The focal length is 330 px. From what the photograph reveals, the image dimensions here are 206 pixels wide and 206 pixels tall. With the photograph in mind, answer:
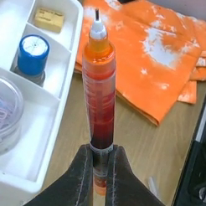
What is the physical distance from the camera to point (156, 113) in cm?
62.0

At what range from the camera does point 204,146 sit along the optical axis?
0.627 meters

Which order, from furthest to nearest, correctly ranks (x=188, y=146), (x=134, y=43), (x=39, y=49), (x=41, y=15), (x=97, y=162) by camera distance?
(x=134, y=43) → (x=188, y=146) → (x=41, y=15) → (x=39, y=49) → (x=97, y=162)

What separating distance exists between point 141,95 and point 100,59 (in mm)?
547

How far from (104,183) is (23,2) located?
0.310 m

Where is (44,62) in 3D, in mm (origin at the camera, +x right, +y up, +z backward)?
(-56, 39, -319)

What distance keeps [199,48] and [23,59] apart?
46.8 centimetres

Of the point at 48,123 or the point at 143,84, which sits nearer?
the point at 48,123

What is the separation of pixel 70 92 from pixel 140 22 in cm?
22.0

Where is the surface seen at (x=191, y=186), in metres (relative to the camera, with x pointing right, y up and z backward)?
(0.161, -0.152, -0.586)

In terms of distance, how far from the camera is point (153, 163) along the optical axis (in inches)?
23.30

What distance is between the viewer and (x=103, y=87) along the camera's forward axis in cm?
9.6

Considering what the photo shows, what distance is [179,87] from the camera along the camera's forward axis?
66.4 centimetres

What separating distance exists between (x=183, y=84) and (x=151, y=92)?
76 mm

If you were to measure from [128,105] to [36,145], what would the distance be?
1.082 feet

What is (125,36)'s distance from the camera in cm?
67.4

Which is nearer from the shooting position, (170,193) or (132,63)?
(170,193)

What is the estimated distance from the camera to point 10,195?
29.4cm

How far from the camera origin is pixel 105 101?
103 millimetres

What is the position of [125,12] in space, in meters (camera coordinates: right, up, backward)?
(0.049, 0.191, -0.695)

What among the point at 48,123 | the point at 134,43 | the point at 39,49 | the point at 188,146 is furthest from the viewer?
the point at 134,43

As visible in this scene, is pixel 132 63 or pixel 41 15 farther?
pixel 132 63

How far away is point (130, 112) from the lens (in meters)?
0.627
